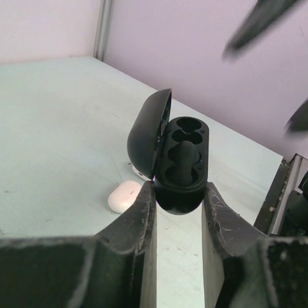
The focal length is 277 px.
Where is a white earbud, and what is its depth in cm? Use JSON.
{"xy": [124, 195], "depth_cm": 41.7}
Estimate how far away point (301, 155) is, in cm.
79.5
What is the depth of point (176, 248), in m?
0.397
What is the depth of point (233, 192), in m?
0.555
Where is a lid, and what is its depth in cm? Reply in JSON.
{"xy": [144, 138], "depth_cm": 11.4}
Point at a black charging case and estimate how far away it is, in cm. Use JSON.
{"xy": [181, 164], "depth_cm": 12.5}
